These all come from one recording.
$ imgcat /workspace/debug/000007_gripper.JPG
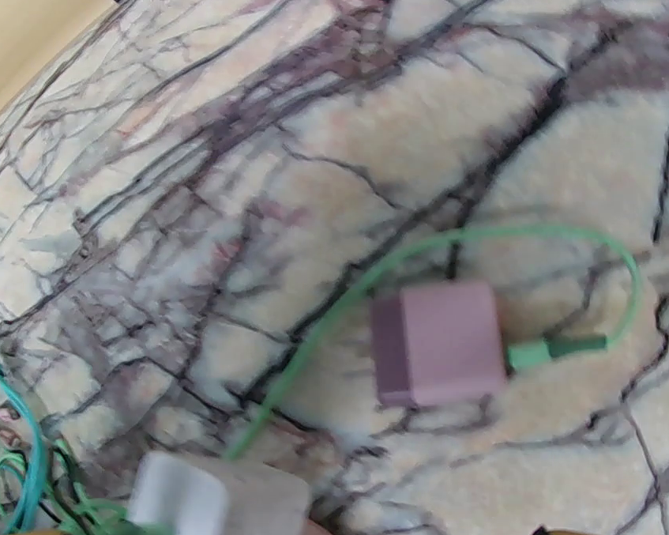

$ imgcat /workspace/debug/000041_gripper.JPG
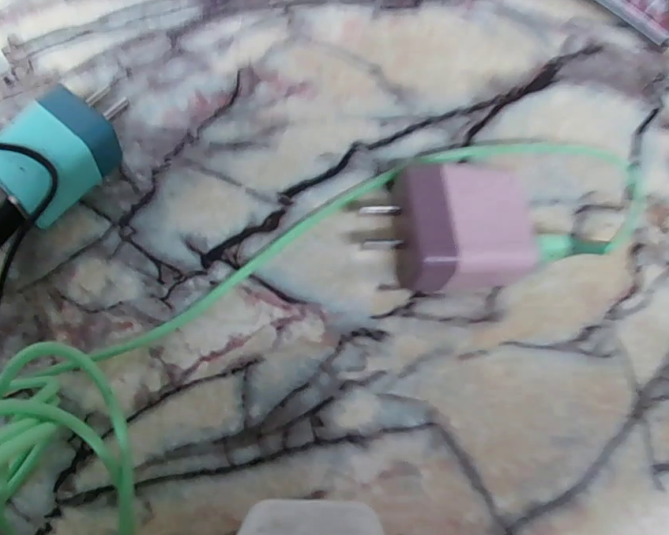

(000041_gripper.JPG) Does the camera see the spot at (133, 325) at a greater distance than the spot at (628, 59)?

No.

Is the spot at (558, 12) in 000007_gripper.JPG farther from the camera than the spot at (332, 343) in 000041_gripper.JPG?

Yes.

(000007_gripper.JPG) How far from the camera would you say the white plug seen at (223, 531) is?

Roughly 5 inches.

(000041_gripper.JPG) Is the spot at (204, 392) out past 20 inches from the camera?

No.

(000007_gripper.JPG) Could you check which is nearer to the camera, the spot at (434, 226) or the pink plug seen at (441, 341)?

The pink plug seen at (441, 341).

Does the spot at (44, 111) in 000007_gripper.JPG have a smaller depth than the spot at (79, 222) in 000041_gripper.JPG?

No.

